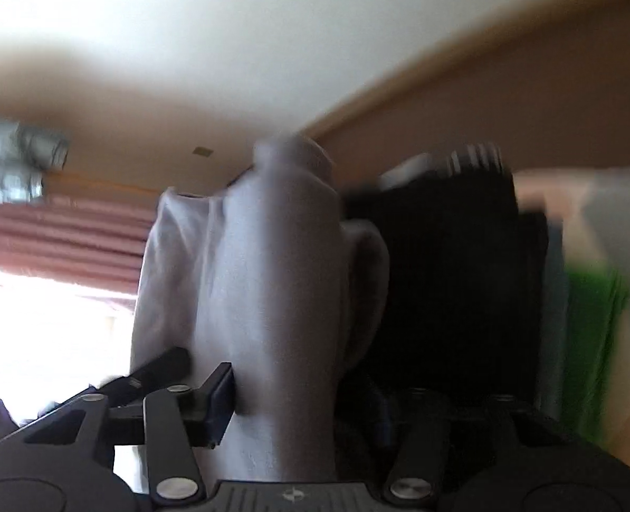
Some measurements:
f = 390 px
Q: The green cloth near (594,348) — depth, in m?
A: I'd estimate 0.185 m.
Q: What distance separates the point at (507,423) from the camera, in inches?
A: 2.9 in.
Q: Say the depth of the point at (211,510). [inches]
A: It's roughly 1.9 in from the lens.
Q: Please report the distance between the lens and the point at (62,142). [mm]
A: 1360 mm.
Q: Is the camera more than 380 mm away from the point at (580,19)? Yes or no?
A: Yes
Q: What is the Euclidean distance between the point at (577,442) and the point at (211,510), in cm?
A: About 7.2 cm, straight-line.
